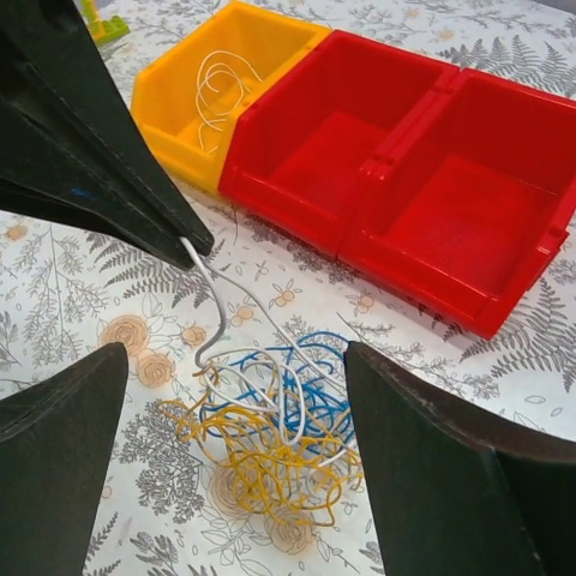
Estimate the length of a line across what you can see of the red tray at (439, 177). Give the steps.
Physical size ≈ 24.2 cm
Edges: (278, 83), (566, 233)
Apparent size = √((566 - 278)² + (233 - 83)²) = 325 px
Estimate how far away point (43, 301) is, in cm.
40.6
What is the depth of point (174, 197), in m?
0.134
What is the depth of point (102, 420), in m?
0.124
